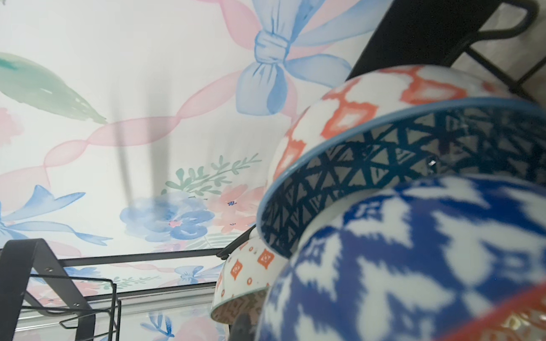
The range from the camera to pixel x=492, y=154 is 5 inches.
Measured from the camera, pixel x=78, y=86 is 9 inches away.
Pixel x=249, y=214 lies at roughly 18 inches from the camera.
